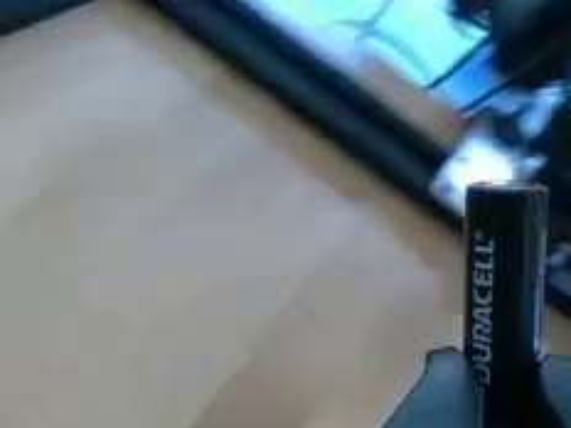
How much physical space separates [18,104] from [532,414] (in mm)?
451

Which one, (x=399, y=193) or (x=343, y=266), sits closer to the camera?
(x=343, y=266)

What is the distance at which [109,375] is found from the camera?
0.388m

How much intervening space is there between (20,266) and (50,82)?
151mm

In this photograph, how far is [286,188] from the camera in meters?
0.549

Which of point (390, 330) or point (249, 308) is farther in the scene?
point (390, 330)

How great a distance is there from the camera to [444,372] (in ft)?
0.313

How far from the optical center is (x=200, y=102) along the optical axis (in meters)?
0.572

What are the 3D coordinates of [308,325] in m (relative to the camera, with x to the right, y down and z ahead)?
(0.015, 0.066, 0.467)

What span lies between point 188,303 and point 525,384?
35.7cm

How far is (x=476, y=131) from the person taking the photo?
67.9 cm

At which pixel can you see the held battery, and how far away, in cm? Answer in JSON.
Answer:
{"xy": [503, 318], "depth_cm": 9.6}

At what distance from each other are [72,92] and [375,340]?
0.796 feet

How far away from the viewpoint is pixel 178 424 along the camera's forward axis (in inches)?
15.17

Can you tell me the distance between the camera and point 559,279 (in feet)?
1.910

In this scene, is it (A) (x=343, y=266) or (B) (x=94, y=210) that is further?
(A) (x=343, y=266)

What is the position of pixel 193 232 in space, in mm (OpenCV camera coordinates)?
(-52, 11, 480)

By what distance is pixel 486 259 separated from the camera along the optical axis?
0.316ft
